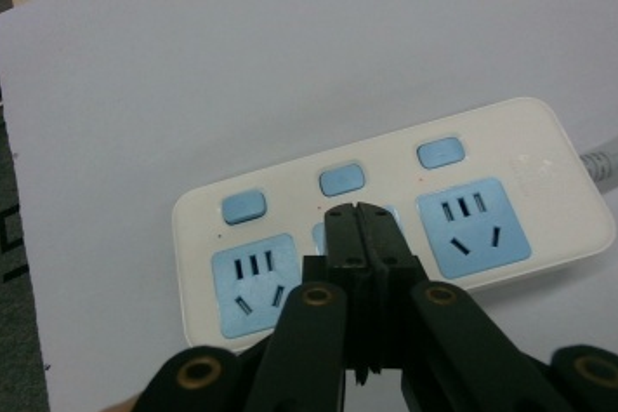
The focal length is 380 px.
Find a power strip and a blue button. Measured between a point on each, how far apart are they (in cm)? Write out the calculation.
Power strip: at (476, 176), depth ≈ 14.9 cm
Blue button: at (440, 152), depth ≈ 15.4 cm
Offset across the image ≈ 1.6 cm
Depth offset = 15.4 - 14.9 = 0.5 cm
Total distance = sqrt(offset across the image^2 + depth offset^2) = sqrt(1.6^2 + 0.5^2) = 1.7 cm
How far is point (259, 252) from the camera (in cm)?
15.0
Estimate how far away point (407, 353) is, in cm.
7.6
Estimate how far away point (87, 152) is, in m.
0.22
